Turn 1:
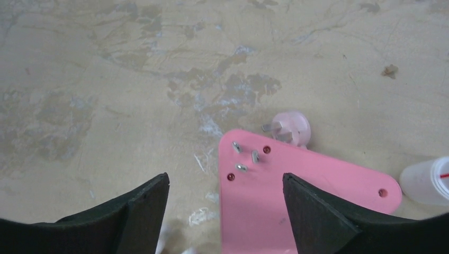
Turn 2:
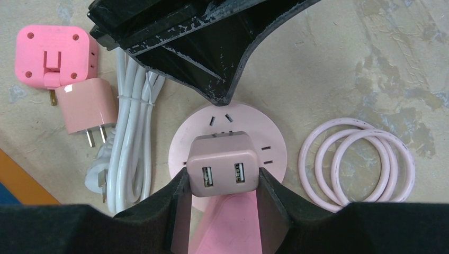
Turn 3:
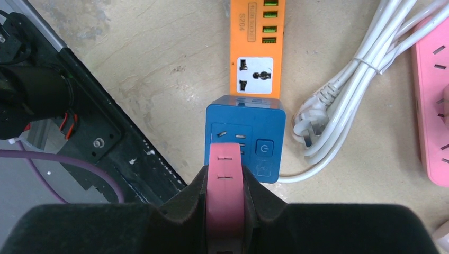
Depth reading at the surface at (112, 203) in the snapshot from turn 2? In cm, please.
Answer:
approximately 18.4 centimeters
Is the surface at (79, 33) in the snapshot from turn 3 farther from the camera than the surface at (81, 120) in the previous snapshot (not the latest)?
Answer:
yes
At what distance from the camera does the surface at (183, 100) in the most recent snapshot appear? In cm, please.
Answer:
approximately 27.2 centimeters
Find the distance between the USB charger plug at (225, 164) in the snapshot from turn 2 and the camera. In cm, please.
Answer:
approximately 12.6 centimeters
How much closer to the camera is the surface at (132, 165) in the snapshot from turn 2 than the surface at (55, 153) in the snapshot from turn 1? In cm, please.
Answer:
5.8 centimeters
